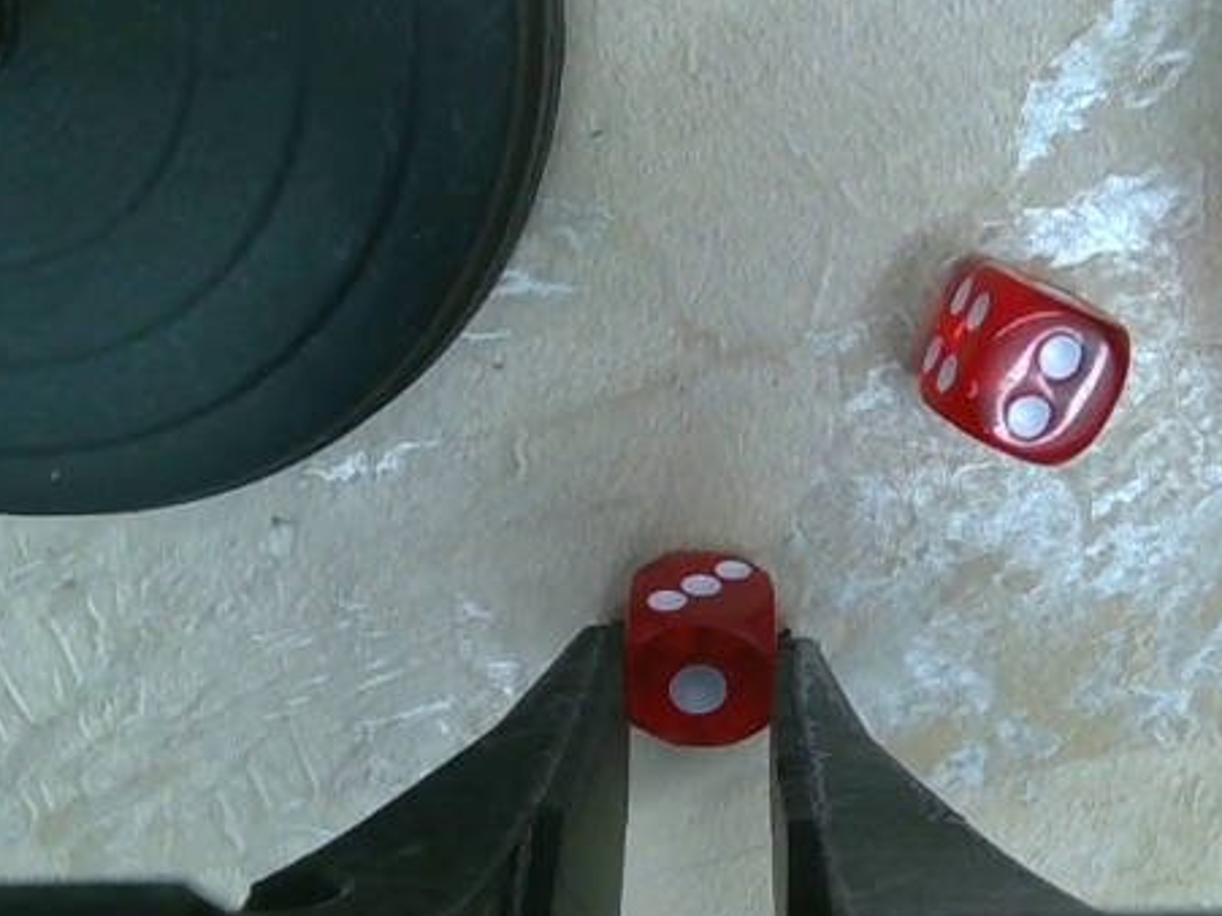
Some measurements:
Operator: For a 0.9 cm opening, is the small red die at (1020, 361) narrow enough?
(a) No (b) Yes
Robot: a
Operator: Could you estimate how far the small red die at (1020, 361) is from the camera?
(a) 12.3 cm (b) 6.6 cm
Robot: a
